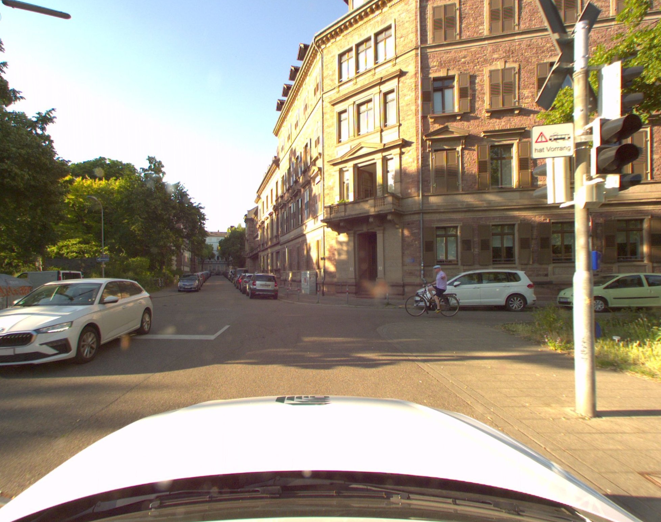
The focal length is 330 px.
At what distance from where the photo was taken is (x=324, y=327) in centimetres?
817

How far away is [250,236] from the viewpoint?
220 feet

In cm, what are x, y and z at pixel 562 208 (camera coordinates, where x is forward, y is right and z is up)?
(1711, 1105, 247)

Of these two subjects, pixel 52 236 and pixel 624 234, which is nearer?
pixel 624 234

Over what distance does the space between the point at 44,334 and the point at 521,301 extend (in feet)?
47.9

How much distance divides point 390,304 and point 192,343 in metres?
10.7

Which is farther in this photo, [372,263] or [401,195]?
[372,263]

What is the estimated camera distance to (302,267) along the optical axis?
2693cm

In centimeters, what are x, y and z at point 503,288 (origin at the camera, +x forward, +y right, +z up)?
(1346, 662, -108)

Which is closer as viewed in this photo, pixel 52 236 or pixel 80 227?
pixel 52 236

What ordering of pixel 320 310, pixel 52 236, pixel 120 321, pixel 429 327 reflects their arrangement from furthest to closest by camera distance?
pixel 52 236, pixel 320 310, pixel 429 327, pixel 120 321

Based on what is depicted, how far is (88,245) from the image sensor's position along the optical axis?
41012mm

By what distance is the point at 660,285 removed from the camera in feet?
43.1

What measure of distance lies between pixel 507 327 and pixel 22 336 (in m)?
9.98

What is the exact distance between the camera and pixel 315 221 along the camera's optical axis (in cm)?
2342

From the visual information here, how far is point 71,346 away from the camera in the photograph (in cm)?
495

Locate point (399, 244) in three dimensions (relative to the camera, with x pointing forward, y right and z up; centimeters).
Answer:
(1834, 366, 86)

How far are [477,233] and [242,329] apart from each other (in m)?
13.9

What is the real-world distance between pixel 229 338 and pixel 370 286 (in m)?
13.8

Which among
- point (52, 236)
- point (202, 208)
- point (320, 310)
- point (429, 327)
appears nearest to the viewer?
point (429, 327)

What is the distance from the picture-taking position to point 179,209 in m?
36.0

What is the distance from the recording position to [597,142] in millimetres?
3563

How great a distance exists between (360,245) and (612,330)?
14052 millimetres
